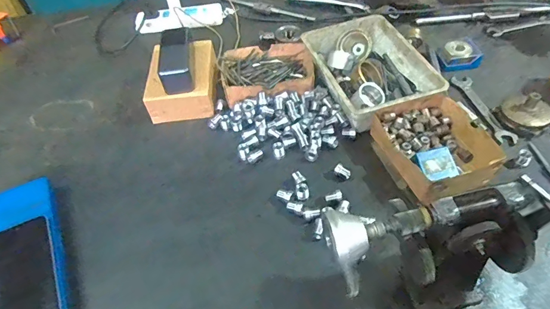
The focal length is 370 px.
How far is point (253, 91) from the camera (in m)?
0.696
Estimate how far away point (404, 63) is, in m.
0.645
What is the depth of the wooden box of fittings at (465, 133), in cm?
57.6
